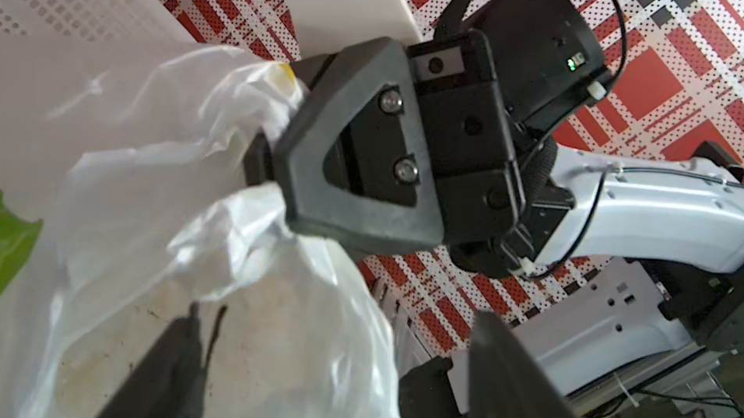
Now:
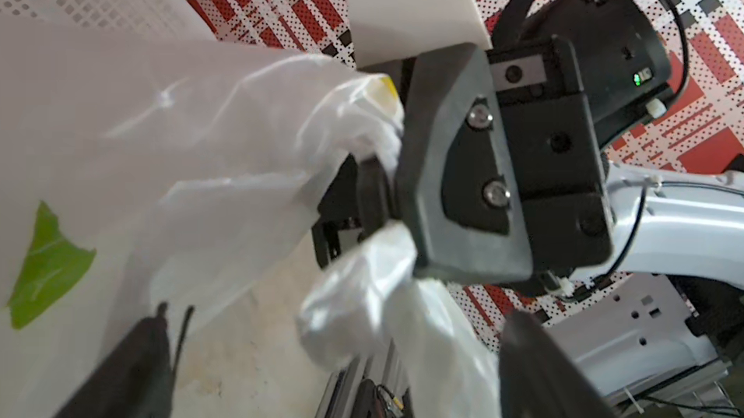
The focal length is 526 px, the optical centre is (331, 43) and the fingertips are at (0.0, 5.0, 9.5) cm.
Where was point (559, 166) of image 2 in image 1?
[472, 147]
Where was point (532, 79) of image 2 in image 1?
[453, 69]
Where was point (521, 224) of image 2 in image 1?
[432, 198]
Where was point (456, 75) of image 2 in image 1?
[363, 64]
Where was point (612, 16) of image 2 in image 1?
[543, 7]
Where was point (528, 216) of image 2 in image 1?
[441, 191]
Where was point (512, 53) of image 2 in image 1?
[436, 46]
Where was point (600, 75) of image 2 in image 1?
[535, 63]
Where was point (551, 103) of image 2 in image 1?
[464, 89]
